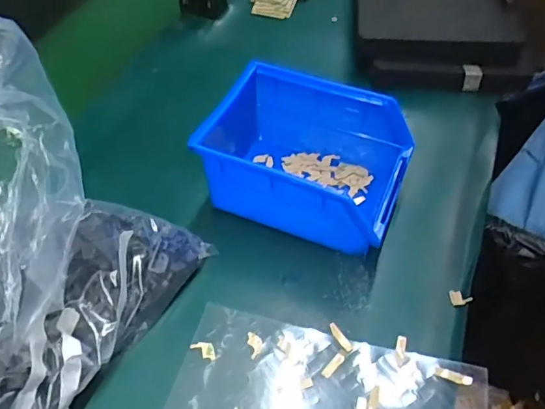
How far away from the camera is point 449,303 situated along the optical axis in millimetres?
340

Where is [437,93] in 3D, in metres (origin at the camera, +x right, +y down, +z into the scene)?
(0.164, -0.110, 0.498)

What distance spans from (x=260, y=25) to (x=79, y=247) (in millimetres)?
346

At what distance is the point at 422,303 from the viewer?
0.34 meters

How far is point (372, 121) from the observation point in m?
0.38

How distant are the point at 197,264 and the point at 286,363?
9.1 cm

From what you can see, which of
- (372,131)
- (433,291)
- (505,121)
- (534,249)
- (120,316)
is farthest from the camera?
(505,121)

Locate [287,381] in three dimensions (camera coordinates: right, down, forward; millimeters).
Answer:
(9, 107, 305)

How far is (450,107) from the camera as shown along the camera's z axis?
48.7 cm

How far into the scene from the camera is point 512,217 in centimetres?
64.5

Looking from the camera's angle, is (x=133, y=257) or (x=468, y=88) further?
(x=468, y=88)

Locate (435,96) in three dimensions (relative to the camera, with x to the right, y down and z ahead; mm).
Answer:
(161, -107, 497)

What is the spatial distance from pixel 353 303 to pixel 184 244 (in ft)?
0.40

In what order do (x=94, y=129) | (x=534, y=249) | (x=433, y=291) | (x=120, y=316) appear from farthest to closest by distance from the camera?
(x=534, y=249)
(x=94, y=129)
(x=433, y=291)
(x=120, y=316)

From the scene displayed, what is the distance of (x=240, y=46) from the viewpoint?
53.4 cm

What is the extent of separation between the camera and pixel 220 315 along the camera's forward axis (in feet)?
1.09

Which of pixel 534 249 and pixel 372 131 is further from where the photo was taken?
pixel 534 249

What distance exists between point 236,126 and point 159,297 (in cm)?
15.0

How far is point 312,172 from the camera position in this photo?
412 millimetres

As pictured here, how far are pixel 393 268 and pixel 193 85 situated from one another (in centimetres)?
26.5

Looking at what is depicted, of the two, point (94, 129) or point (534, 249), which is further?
point (534, 249)

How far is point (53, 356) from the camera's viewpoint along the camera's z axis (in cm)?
27.3

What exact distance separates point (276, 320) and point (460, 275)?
13.4cm
